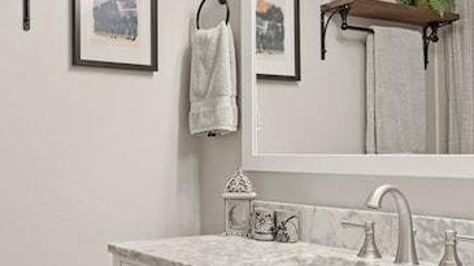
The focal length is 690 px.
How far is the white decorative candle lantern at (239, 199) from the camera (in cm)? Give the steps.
Endpoints: (242, 169), (233, 236)
True size: about 23.0 cm
Apparent size = sqrt((242 - 233)^2 + (236 - 169)^2) = 68 px
Distance from the camera = focal length * true size / apparent size = 690 * 23.0 / 68 = 233.4 cm
